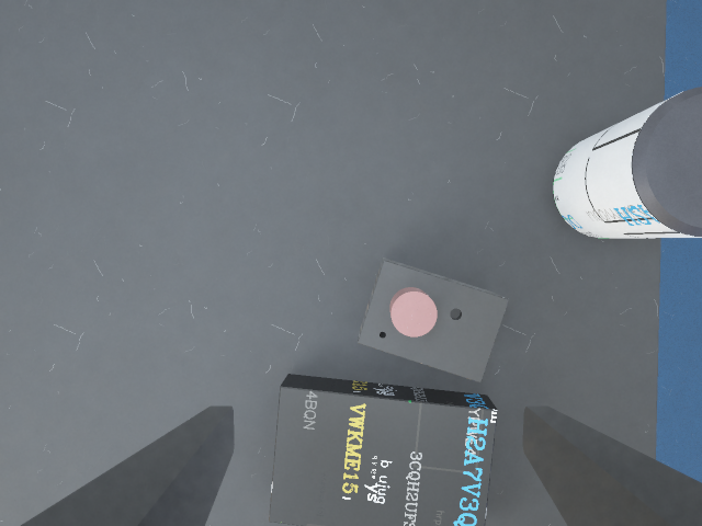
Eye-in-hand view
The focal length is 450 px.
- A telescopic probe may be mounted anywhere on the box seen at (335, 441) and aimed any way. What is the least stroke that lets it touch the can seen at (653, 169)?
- 13.7 cm.
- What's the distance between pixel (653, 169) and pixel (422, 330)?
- 14.4 cm.
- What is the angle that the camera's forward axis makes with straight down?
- 4°.
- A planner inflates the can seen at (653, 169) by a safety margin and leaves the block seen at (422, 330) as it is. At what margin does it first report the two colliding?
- 7.2 cm.
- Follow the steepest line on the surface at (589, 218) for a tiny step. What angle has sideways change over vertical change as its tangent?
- 0°.
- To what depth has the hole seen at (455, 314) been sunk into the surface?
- 0.7 cm.
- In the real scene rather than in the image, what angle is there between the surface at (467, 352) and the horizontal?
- 0°.
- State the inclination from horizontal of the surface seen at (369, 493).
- 0°.
